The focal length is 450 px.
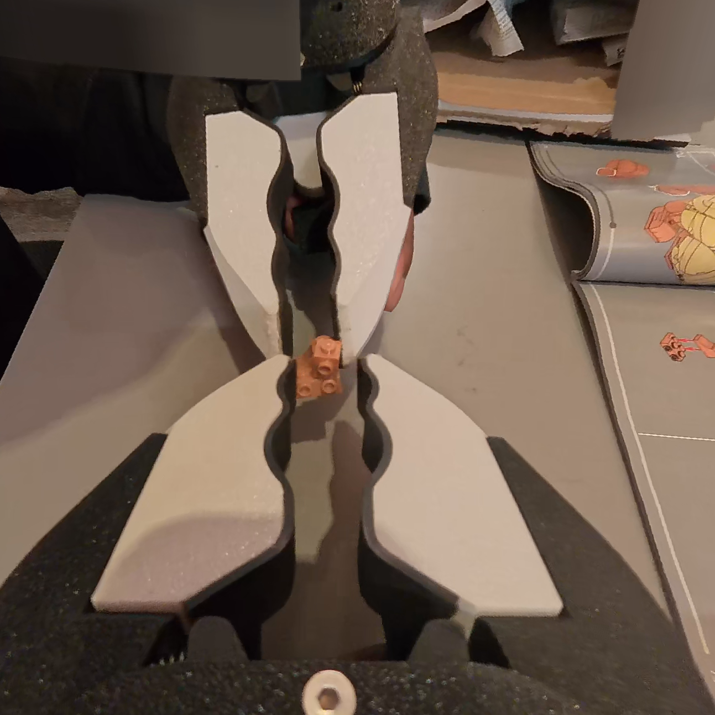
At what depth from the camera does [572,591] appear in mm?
65

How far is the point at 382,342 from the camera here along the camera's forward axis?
9.03 inches

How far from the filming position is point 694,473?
0.617ft

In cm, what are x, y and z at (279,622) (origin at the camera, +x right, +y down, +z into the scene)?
(-2.7, 9.3, 14.7)

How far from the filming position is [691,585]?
16.0 centimetres

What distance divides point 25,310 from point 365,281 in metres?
0.23

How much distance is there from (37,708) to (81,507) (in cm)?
3.1

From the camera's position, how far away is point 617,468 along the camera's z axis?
7.51 inches

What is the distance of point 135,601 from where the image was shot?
0.192ft

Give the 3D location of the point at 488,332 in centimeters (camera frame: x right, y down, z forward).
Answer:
(6.7, -1.2, 23.7)

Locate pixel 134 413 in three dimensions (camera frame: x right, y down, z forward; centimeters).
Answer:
(-10.3, 2.6, 19.7)

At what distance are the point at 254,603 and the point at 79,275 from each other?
0.821ft

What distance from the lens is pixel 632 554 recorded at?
16.8 cm

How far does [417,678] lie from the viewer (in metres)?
0.05

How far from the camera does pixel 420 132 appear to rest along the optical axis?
0.514 feet
